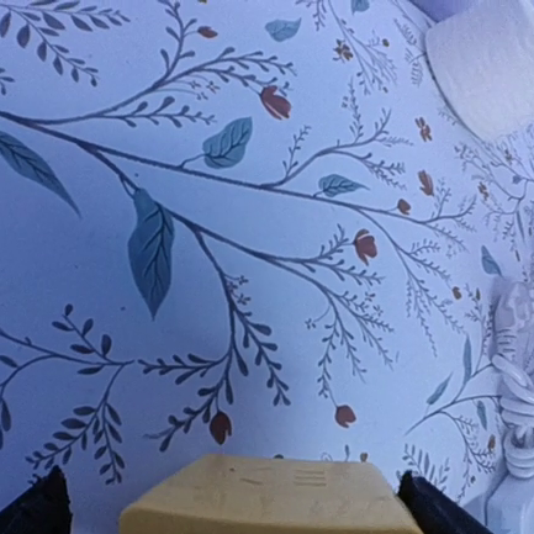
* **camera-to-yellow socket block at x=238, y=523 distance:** 6.4 centimeters
